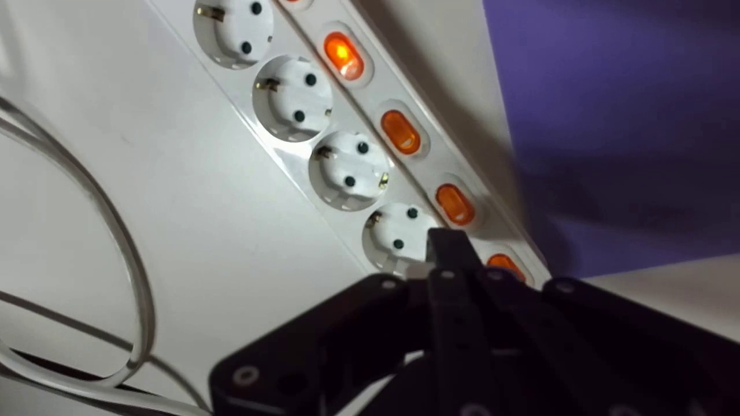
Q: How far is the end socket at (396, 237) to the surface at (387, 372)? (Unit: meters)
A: They're about 0.103 meters apart.
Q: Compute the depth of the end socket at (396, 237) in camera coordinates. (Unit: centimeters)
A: Maybe 21.7 centimeters.
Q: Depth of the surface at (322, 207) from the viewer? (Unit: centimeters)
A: Around 21.1 centimeters.
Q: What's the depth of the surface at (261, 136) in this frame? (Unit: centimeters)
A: The depth is 20.9 centimeters.
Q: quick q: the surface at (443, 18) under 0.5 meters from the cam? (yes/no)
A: Yes.
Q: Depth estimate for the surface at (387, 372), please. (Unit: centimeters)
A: The surface at (387, 372) sits about 12.0 centimeters away.
